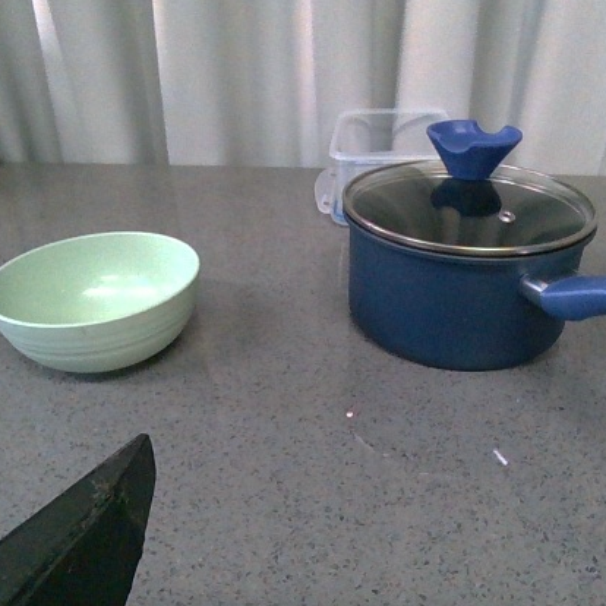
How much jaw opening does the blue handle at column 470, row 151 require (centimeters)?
Approximately 4.7 cm.
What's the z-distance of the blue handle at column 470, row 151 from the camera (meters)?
Roughly 0.366 m.
